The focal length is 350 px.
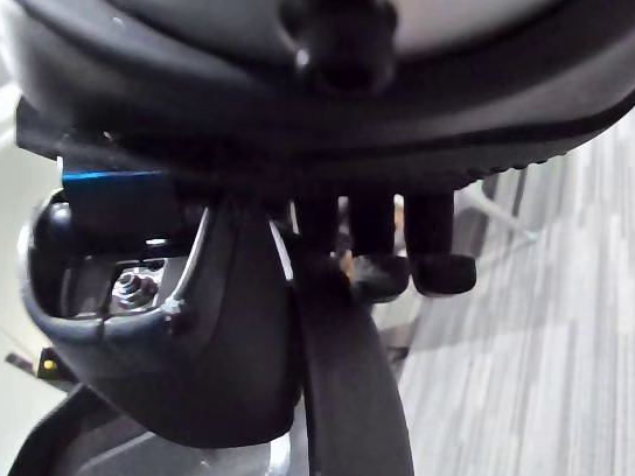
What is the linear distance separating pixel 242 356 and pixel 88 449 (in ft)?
0.55

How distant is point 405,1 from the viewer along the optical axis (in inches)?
1.81

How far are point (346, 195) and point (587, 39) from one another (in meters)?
0.04

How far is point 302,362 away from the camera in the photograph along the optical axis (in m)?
0.07

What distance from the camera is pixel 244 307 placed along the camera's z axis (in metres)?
0.06

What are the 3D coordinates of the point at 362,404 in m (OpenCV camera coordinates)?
(0.010, 0.036, 0.075)

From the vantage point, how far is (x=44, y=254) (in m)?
0.06

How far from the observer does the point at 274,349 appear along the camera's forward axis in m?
0.07

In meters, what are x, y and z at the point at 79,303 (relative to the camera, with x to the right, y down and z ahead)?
(-0.040, 0.011, 0.058)

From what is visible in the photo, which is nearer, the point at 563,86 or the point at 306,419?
the point at 563,86

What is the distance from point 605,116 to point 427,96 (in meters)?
0.04

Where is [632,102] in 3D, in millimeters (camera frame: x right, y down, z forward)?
(56, -24, 64)

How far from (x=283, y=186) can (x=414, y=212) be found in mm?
64

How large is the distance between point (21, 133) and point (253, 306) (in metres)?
0.05

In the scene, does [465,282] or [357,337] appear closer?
[357,337]

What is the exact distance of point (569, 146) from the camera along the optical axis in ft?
0.23

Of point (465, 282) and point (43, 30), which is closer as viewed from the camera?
point (43, 30)

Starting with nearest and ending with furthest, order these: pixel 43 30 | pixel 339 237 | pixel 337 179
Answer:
pixel 43 30
pixel 337 179
pixel 339 237

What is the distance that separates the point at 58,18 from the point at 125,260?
36 millimetres

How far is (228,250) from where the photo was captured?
0.198ft

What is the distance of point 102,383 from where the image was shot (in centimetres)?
5.7

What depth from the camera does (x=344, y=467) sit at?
68 millimetres

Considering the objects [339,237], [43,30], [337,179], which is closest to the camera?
[43,30]
